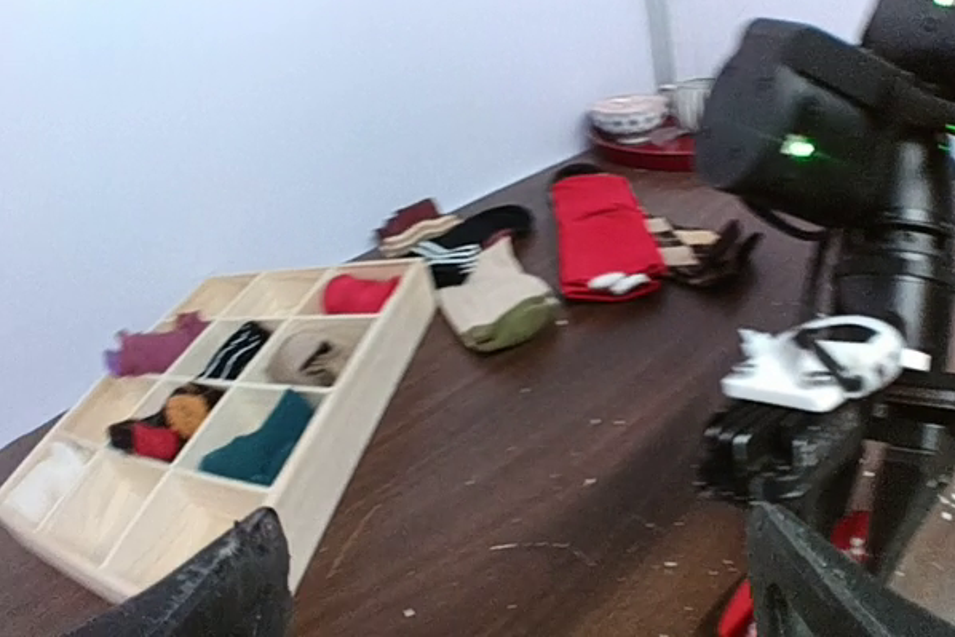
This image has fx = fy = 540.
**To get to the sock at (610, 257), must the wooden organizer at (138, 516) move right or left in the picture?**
Right.

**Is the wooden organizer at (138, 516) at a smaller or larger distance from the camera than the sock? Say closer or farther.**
Closer.

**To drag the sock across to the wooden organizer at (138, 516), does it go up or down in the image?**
Down.

